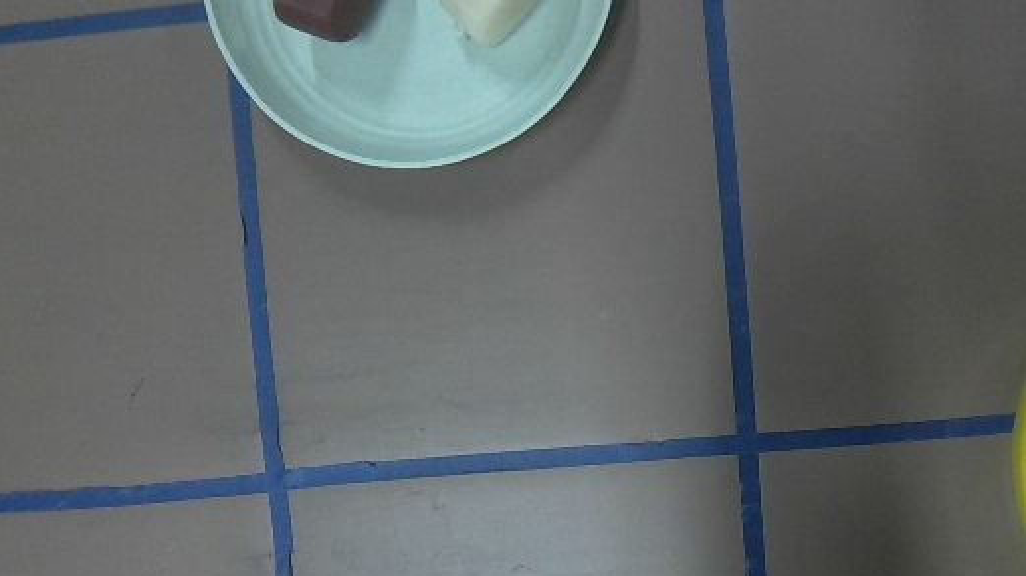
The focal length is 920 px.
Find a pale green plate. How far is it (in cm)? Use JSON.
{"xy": [407, 94], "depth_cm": 45.4}
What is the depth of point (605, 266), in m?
0.46
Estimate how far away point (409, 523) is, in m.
0.47
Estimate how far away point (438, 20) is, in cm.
45.3
